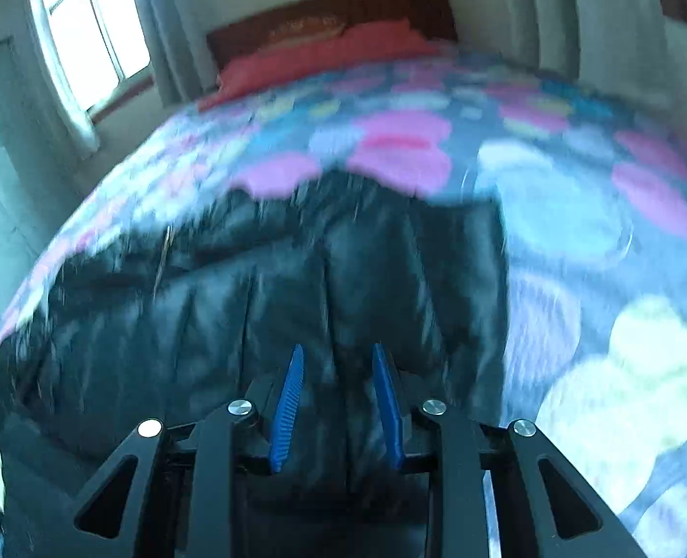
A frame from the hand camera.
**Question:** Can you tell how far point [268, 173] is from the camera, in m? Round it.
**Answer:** Approximately 0.36m.

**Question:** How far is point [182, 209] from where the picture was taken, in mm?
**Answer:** Maybe 361mm.

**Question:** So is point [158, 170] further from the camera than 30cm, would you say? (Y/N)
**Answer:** Y

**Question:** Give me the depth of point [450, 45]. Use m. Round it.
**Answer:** It's 0.97m away.

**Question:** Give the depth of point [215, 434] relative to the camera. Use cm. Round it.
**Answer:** 6cm, roughly.

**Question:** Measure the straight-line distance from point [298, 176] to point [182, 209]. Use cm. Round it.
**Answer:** approx 17cm

